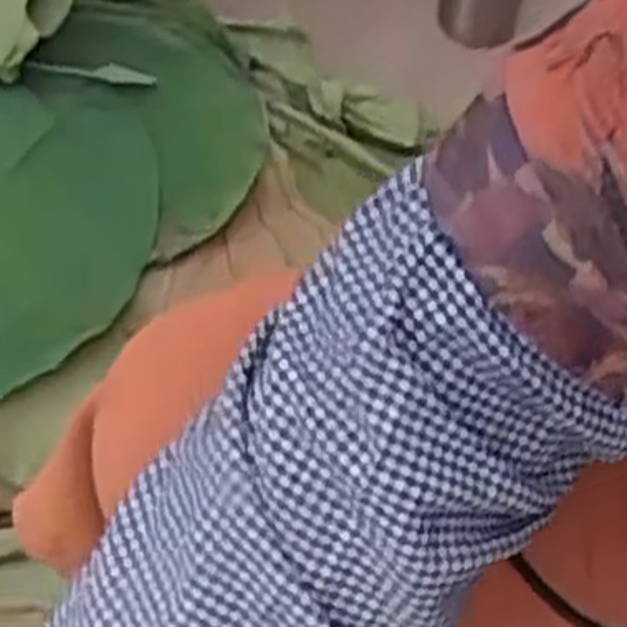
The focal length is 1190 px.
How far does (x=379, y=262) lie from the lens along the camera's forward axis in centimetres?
33.6

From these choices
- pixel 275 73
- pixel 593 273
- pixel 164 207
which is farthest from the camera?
pixel 275 73

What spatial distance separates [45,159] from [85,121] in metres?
0.044

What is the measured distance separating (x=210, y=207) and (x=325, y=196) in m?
0.100

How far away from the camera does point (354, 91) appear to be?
1.107 metres

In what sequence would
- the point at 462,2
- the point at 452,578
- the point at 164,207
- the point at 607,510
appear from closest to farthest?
the point at 452,578 → the point at 607,510 → the point at 164,207 → the point at 462,2

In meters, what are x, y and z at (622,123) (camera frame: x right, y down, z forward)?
(0.079, -0.048, 0.300)

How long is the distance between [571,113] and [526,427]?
9.2 centimetres

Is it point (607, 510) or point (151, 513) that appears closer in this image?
point (151, 513)

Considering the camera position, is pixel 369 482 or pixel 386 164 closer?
pixel 369 482

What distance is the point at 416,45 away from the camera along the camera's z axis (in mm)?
1346

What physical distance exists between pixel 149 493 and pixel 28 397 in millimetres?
512

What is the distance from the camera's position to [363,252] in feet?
1.121

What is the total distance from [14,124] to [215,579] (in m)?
0.680

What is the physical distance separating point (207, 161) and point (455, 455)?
712 millimetres

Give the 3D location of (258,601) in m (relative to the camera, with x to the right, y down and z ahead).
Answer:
(-0.016, 0.084, 0.350)

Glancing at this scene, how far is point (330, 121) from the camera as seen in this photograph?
1084 millimetres

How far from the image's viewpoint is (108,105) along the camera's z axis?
99.2 cm

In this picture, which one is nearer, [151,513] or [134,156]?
[151,513]

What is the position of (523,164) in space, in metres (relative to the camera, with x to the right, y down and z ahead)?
(0.054, -0.038, 0.306)

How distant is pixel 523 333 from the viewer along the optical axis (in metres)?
0.324

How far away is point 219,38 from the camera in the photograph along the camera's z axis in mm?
1027

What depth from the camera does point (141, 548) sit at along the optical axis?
376 mm
